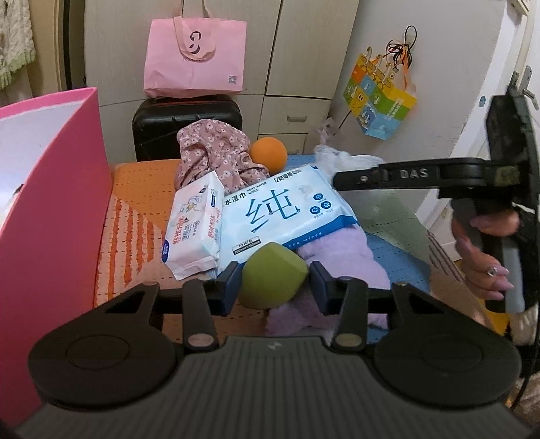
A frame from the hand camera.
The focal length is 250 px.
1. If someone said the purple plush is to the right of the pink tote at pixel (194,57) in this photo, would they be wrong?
no
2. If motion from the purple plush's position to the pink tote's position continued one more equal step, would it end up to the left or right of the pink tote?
left
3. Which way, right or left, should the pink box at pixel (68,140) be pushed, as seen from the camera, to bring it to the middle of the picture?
right
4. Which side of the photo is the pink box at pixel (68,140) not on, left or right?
right
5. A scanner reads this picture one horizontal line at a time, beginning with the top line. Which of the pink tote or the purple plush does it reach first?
the pink tote
